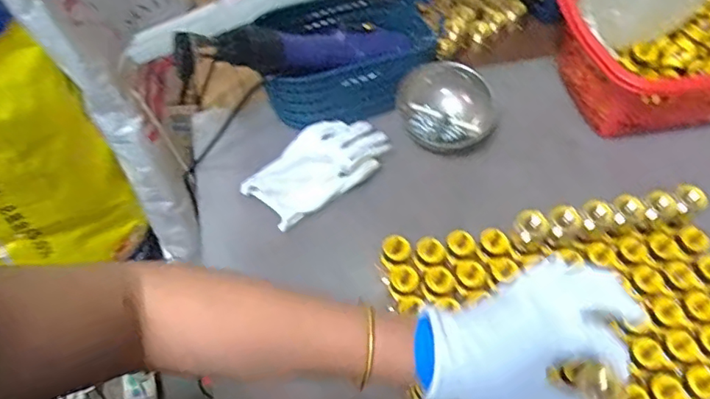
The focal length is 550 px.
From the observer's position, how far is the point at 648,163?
0.658 metres

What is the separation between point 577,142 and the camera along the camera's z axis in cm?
66.3

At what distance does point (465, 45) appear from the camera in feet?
2.664

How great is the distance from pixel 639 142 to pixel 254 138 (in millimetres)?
456

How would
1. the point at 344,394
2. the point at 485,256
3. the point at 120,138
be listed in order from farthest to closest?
the point at 120,138 > the point at 485,256 > the point at 344,394

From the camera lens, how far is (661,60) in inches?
22.62

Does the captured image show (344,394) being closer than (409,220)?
Yes

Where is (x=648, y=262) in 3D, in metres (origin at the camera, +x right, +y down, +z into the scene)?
(0.284, 0.061, 0.524)

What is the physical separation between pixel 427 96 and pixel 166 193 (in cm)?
43.4

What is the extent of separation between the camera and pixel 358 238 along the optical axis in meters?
0.647

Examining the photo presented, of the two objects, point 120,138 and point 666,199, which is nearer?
point 666,199

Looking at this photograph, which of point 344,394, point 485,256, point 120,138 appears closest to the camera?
point 344,394

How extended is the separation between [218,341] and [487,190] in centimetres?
42.4

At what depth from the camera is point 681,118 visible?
2.018 feet

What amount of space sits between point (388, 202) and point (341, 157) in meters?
0.077

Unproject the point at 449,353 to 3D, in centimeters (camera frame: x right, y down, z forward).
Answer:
(6.3, 10.3, 36.3)

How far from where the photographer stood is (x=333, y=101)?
64.3 centimetres

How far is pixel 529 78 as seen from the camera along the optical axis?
2.212 feet

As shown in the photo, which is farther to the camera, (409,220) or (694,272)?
(409,220)

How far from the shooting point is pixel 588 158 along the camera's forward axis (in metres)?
0.666

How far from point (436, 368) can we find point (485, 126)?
369 mm

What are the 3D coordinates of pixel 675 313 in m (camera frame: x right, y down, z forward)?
(0.288, 0.102, 0.486)

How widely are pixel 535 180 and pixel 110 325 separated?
0.513 m
